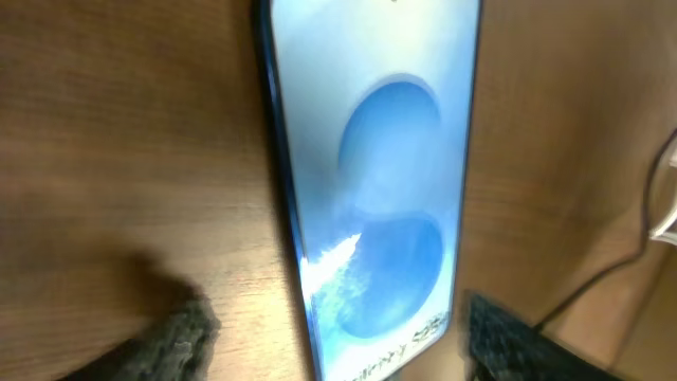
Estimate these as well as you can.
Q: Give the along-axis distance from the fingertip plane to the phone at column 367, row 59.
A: Depth-wise, along the approach, the phone at column 367, row 59 lies in front of the fingers by 3.1 centimeters.
